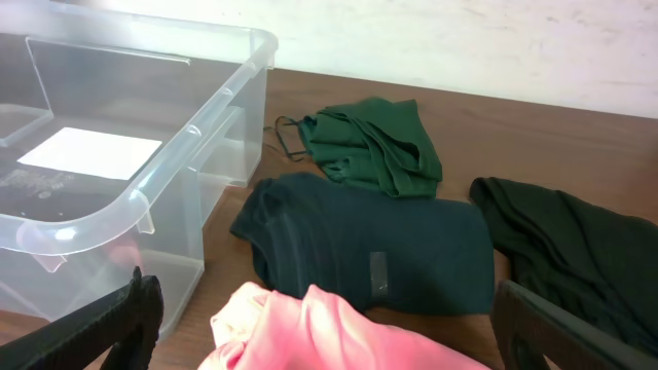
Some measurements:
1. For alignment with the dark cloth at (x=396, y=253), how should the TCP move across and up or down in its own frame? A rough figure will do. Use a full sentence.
It's 2 in right and 3 in down in the gripper's frame.
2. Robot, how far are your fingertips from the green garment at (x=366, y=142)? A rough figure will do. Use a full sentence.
The gap from the gripper tips to the green garment at (x=366, y=142) is around 11 in.
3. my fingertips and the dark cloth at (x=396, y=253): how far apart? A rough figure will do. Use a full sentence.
The dark cloth at (x=396, y=253) sits 7 in from the gripper's fingertips.
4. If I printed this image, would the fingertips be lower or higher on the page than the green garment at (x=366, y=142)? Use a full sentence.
The fingertips are lower in the image.
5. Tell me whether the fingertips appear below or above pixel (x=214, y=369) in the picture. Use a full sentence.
In the picture, the fingertips are above pixel (x=214, y=369).
